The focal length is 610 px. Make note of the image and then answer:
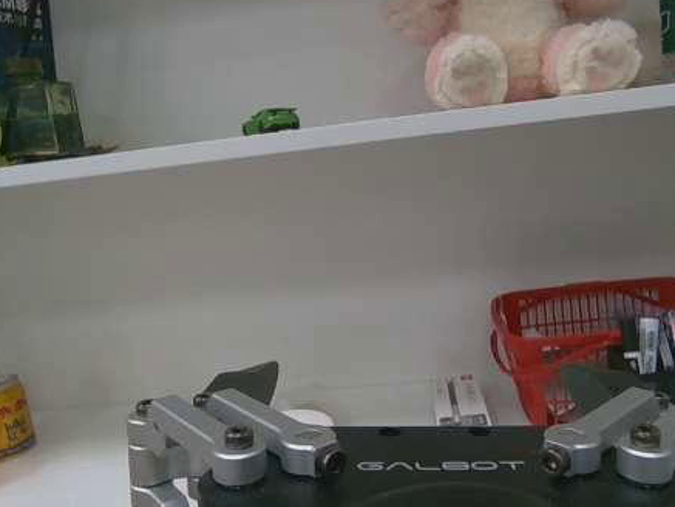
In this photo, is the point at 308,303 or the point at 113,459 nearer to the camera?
the point at 113,459

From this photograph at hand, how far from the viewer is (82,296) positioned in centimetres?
87.5

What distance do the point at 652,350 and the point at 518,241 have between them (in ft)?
0.804

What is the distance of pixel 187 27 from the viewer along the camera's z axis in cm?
76.8

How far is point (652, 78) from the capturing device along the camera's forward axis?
644 mm

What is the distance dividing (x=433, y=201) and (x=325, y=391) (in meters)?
0.294

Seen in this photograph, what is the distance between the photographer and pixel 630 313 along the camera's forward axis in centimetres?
73.4

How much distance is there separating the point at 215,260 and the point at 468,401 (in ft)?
1.239

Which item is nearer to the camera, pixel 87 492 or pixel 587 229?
pixel 87 492

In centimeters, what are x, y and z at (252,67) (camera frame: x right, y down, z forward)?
(-10.6, -23.4, 76.4)

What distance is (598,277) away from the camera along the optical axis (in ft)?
2.447

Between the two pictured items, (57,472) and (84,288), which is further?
(84,288)

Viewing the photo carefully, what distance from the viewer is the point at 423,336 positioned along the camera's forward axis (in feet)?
2.626

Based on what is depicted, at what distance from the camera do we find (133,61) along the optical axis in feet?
2.594

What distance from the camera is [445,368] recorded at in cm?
80.5

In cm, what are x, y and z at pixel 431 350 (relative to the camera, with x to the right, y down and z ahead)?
(12.6, 12.8, 80.3)

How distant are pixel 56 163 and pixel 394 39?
400 millimetres

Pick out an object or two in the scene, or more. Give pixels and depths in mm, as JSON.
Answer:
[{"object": "tiny green toy car", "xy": [269, 121], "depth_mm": 581}]
